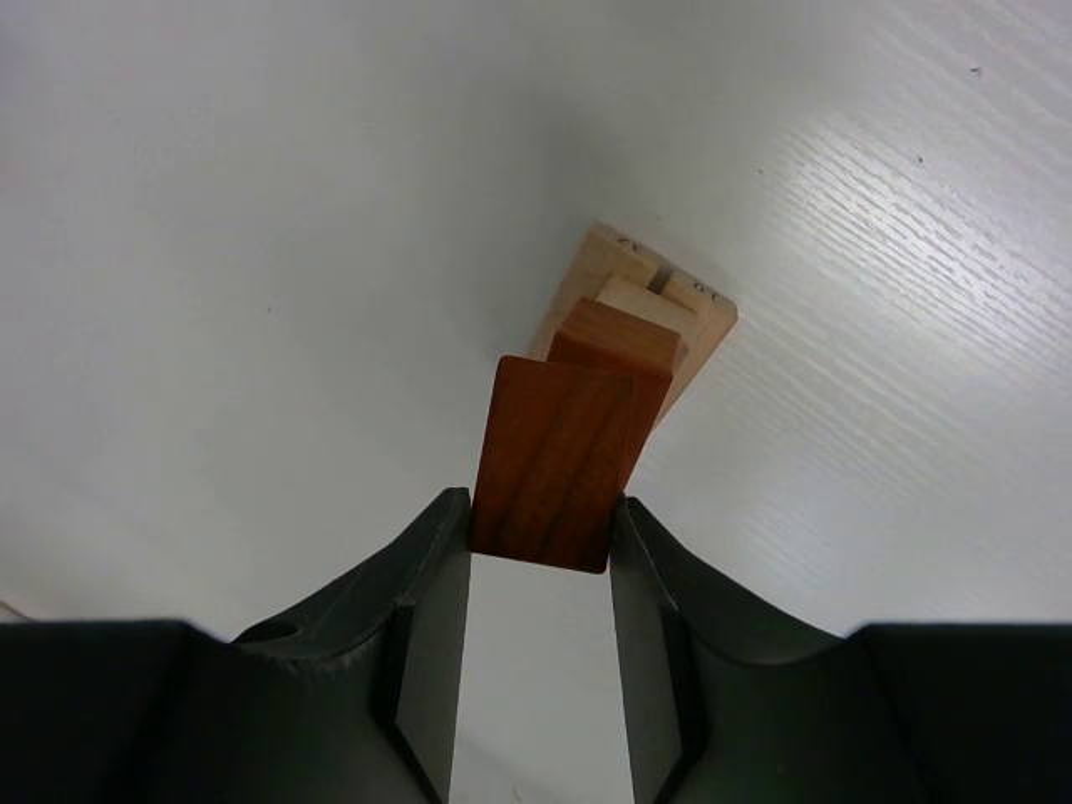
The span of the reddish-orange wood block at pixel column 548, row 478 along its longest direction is forty-two millimetres.
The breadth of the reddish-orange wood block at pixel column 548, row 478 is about twenty-nine millimetres.
